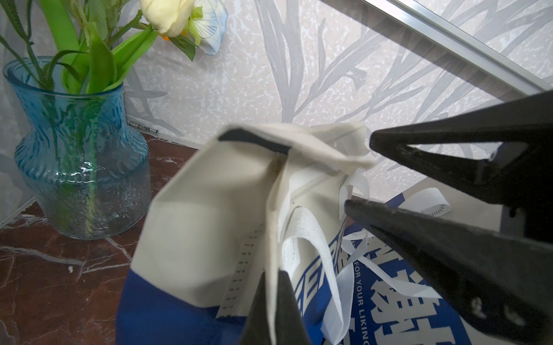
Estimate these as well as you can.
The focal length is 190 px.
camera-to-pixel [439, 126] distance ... 0.093 meters
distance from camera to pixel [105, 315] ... 0.224 meters
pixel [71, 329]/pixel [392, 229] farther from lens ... Pixel [71, 329]
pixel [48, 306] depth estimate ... 0.213 meters
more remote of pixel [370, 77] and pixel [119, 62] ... Pixel [370, 77]
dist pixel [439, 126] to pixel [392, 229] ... 0.052 meters
